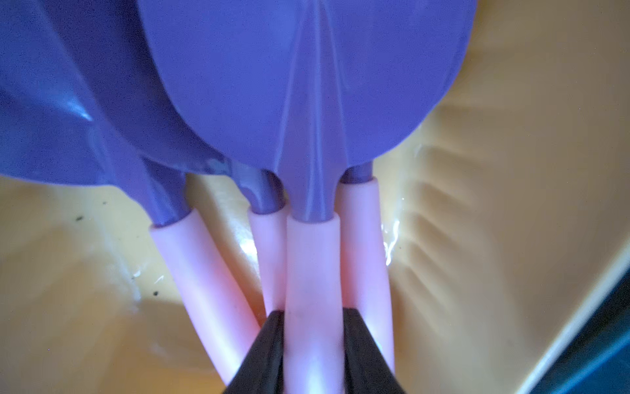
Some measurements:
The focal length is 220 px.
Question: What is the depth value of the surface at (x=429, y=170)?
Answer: 92 mm

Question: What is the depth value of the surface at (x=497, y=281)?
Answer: 72 mm

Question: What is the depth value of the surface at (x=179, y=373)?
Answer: 120 mm

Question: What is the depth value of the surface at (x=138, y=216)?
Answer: 90 mm

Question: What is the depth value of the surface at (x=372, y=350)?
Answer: 68 mm

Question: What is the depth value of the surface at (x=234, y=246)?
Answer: 102 mm

